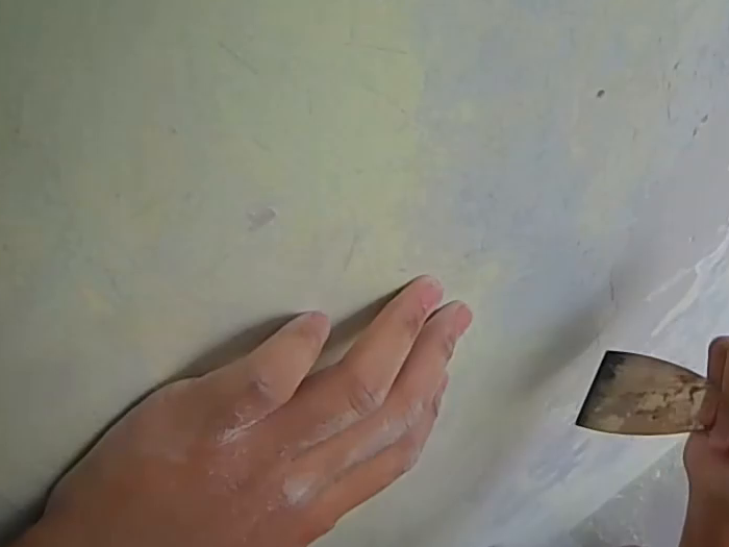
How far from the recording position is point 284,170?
0.508ft

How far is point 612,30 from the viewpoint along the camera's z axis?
0.17 metres

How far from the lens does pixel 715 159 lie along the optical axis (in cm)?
28.0

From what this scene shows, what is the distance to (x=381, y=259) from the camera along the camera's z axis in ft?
0.67

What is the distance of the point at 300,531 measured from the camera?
20.6 centimetres

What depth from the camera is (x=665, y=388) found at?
1.033ft

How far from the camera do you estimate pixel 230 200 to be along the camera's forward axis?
0.15 m
